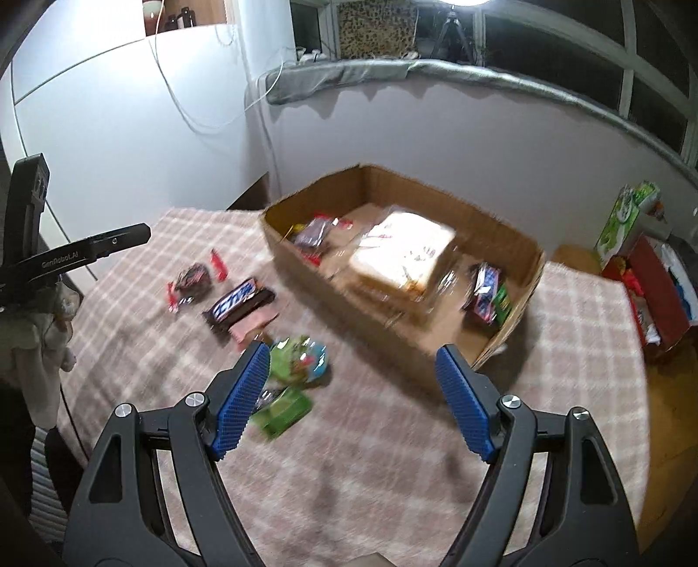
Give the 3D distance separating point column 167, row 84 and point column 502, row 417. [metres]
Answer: 0.701 m
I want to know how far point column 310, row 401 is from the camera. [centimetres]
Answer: 19.9 cm
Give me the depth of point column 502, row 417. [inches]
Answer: 2.6 in
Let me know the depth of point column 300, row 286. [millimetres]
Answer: 288 mm
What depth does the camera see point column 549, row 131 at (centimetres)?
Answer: 45.4 cm
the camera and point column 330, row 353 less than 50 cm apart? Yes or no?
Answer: yes
